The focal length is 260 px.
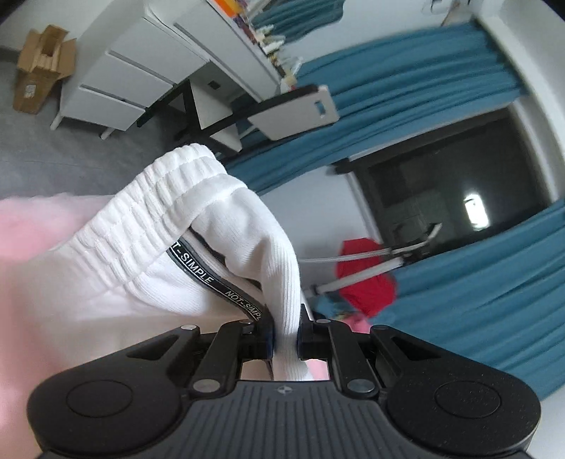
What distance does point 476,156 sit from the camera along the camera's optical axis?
141.4 cm

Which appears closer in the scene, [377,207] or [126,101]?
[126,101]

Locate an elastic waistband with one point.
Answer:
(184, 226)

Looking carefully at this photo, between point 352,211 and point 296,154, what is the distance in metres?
0.524

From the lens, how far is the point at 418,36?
124.4 cm

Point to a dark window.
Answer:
[441, 187]

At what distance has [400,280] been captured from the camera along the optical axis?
1.517m

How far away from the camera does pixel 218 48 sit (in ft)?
2.509

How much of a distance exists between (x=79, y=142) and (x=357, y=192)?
5.205 ft

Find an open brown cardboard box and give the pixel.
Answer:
(41, 67)

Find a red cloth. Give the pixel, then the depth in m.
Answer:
(372, 296), 1.310 m

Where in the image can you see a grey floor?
(42,148)

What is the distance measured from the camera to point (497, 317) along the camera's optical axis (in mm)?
1304

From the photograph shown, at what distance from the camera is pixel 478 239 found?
56.49 inches

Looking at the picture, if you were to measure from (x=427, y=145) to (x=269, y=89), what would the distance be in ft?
3.759

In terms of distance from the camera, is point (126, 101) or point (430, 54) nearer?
point (126, 101)

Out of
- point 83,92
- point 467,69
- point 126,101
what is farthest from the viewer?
point 467,69

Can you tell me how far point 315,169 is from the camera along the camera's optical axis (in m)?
1.727

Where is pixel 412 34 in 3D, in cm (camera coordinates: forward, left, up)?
(125.6, -92.2, 148.6)

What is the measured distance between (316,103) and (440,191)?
1.072 metres

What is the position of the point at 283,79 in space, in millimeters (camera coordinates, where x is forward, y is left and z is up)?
(1249, -5, 895)

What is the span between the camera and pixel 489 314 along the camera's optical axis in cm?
132.9
